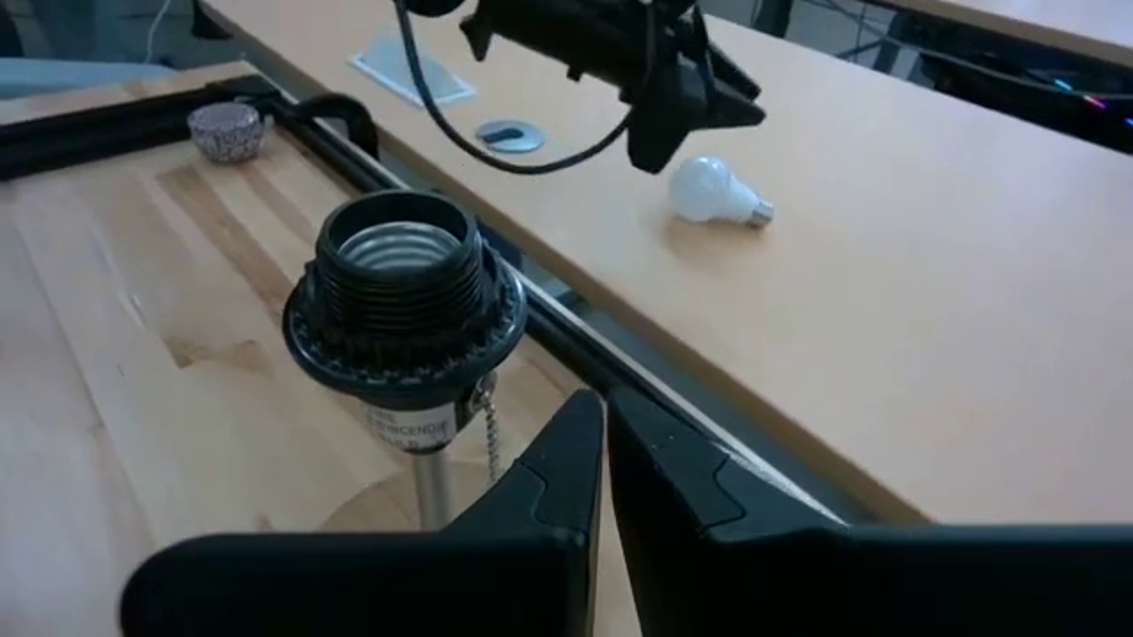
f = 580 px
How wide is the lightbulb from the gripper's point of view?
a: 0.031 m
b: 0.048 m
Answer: b: 0.048 m
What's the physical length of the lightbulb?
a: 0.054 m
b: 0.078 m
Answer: b: 0.078 m
